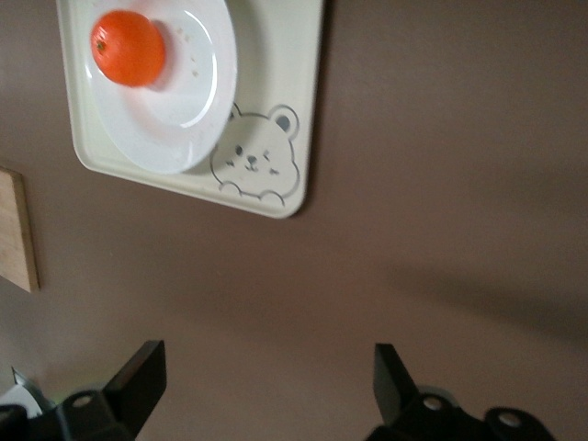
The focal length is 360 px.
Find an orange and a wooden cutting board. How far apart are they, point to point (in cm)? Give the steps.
Orange: at (127, 41), depth: about 35.9 cm
Wooden cutting board: at (16, 256), depth: about 68.5 cm
Offset across the image: about 44.8 cm
Depth offset = 68.5 - 35.9 = 32.6 cm
Total distance = sqrt(offset across the image^2 + depth offset^2) = sqrt(44.8^2 + 32.6^2) = 55.4 cm
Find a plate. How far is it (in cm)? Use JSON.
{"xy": [166, 124], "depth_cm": 42.9}
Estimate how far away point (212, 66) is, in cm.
37.6
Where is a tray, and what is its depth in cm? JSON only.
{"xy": [254, 172], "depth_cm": 38.3}
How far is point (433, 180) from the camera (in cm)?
29.9
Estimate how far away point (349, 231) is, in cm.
34.7
